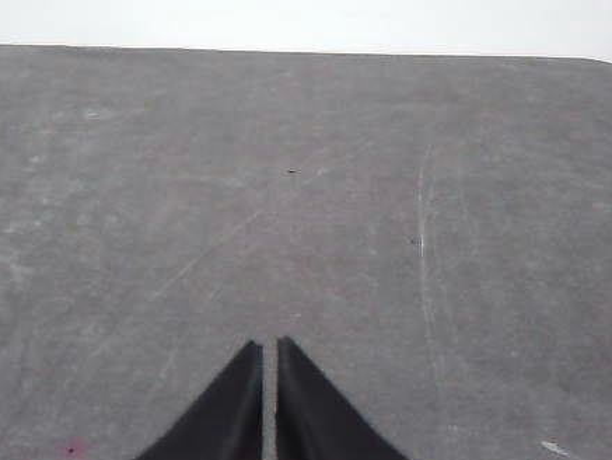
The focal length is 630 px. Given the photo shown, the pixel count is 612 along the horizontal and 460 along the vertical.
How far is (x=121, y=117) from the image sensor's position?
52.6cm

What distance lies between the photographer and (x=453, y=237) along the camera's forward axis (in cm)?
39.8

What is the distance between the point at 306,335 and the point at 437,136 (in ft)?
0.88

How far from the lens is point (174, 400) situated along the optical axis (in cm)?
27.4

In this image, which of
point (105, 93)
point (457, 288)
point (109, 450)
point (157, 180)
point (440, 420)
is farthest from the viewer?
point (105, 93)

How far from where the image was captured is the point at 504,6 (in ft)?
2.23

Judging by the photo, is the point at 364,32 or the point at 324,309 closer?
the point at 324,309

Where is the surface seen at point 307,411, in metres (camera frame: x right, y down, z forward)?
(0.000, 0.027, 0.095)

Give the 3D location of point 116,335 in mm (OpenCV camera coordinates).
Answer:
(-92, 51, 305)

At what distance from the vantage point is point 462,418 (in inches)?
10.93

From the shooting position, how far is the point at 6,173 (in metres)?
0.43

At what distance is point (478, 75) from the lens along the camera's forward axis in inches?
26.17

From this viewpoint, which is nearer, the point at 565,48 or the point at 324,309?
the point at 324,309

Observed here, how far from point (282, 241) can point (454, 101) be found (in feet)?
0.96

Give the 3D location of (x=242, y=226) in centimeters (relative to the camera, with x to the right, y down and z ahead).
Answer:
(-3.9, -0.2, 39.3)

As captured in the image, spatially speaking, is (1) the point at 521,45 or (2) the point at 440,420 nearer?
(2) the point at 440,420

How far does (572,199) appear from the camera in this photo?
0.45m

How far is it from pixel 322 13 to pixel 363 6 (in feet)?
0.14

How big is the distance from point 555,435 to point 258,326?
139mm

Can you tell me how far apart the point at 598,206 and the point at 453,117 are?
0.16 m

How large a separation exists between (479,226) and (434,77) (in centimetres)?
28.6

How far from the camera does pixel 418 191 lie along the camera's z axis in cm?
44.5

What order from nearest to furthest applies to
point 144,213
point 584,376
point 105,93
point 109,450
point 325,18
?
point 109,450, point 584,376, point 144,213, point 105,93, point 325,18
